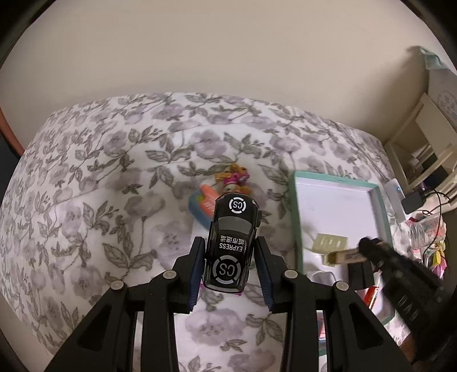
To centre the cream block at (331, 243) in the frame, would a right or left pan of the camera help?
right
Which way, leftward or rightward in the camera's view, must the orange-and-blue toy be slid to knock into the cream block at (331, 243)?
rightward
If a fog effect that thickens with distance were added to this image, which of the cream block at (331, 243) or the black toy car would stay more clearly visible?
the black toy car
